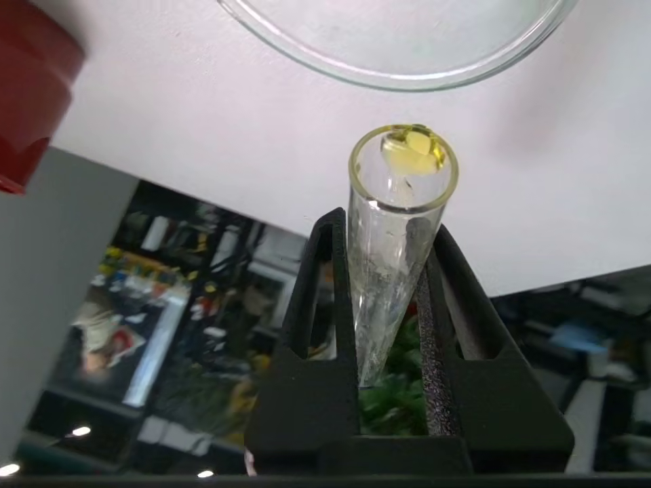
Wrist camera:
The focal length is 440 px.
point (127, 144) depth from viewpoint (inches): 16.3
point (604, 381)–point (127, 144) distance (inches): 89.9
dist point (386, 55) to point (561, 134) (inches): 3.2
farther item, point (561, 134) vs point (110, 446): point (110, 446)
